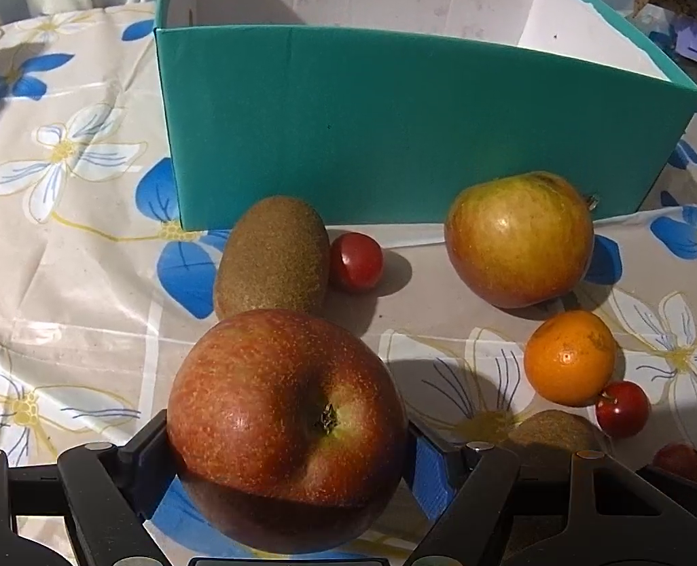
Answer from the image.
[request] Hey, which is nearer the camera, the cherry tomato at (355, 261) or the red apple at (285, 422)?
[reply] The red apple.
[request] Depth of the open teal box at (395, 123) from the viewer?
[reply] ~21.3 cm.
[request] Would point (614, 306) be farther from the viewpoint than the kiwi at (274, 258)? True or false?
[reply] True.
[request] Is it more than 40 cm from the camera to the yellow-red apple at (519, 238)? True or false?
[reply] False.
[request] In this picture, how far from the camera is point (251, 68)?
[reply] ~18.1 cm.
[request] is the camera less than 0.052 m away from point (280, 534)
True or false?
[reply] False.
